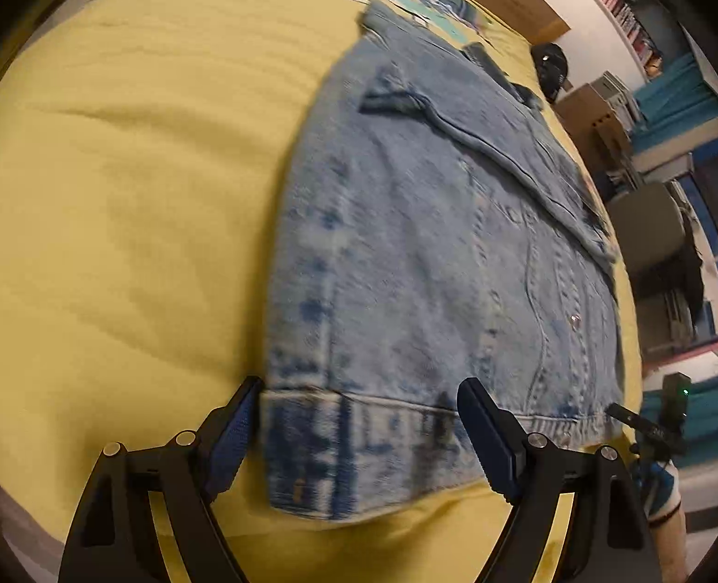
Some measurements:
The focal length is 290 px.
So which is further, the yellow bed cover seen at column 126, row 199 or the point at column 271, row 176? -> the point at column 271, row 176
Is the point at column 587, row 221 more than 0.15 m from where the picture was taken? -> yes
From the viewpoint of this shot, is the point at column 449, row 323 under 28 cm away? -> yes
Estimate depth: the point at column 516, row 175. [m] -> roughly 0.223 m
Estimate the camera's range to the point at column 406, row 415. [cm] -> roughly 10.4 cm
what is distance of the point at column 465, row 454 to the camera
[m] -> roughly 0.113 m
